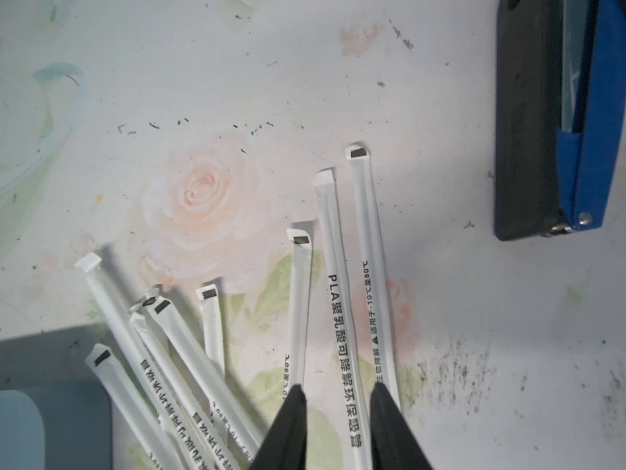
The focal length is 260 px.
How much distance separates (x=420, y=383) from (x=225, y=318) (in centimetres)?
12.8

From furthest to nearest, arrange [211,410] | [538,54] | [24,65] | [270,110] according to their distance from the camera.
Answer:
[24,65] → [270,110] → [211,410] → [538,54]

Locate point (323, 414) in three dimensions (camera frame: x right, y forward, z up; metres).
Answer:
(0.007, 0.156, -0.101)

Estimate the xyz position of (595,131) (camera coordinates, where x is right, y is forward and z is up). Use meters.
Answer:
(0.142, 0.124, 0.048)

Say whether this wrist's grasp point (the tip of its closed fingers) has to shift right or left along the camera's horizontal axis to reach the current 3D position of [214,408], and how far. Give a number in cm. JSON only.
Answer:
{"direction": "left", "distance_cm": 6.7}

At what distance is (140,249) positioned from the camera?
20.6 cm

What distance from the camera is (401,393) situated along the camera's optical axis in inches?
5.84

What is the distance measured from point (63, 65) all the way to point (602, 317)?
0.44 m

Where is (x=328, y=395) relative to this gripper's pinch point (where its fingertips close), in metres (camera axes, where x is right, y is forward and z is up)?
(0.002, 0.064, -0.037)

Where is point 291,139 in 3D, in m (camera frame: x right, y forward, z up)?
(-0.014, 0.195, 0.064)

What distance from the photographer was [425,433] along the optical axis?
142 millimetres

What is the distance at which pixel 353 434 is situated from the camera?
0.492ft

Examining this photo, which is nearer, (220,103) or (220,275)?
(220,275)

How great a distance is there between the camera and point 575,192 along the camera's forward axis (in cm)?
12.3

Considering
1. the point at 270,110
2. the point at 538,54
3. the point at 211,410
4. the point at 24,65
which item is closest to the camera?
the point at 538,54

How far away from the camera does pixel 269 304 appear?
0.576 ft

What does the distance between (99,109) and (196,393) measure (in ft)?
0.76

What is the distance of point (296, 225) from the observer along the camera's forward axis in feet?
0.59

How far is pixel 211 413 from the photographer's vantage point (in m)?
0.17

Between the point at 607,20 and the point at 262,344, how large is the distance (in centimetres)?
25.4

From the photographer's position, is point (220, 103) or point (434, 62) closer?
point (434, 62)

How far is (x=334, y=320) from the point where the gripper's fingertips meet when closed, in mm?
70

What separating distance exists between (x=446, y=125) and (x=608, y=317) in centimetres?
13.7

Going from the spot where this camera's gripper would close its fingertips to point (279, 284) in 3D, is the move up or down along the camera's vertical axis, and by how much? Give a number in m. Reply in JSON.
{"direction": "up", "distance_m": 0.022}

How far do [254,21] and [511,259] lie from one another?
24.9 centimetres

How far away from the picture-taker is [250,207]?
0.629ft

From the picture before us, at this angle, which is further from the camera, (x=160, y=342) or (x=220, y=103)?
(x=220, y=103)
